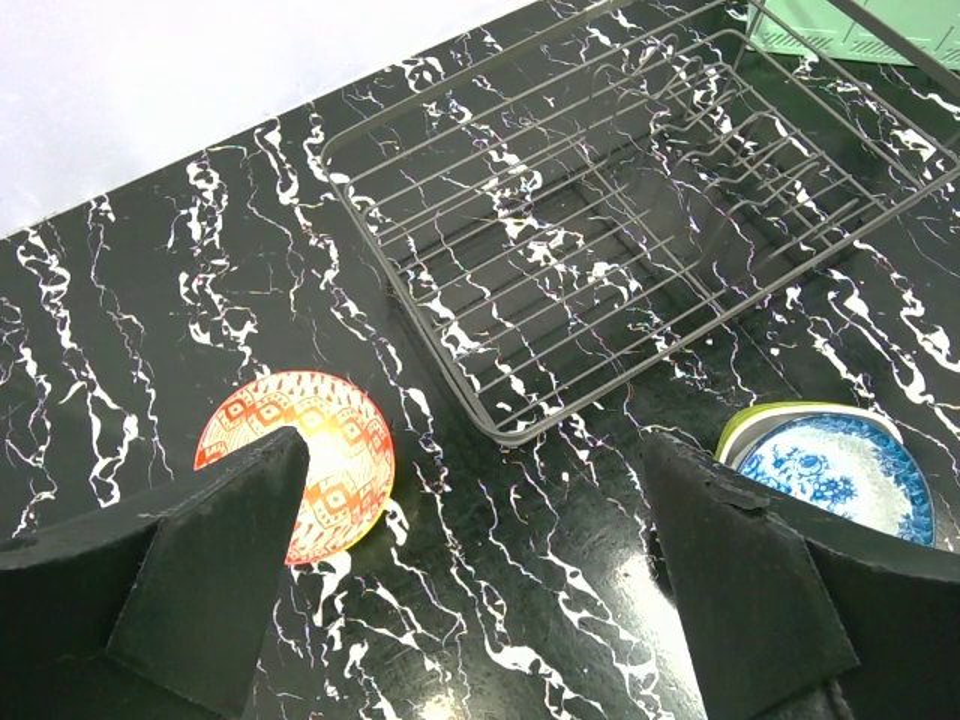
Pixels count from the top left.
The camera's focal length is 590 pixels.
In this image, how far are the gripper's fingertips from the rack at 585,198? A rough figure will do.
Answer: Around 0.41 m.
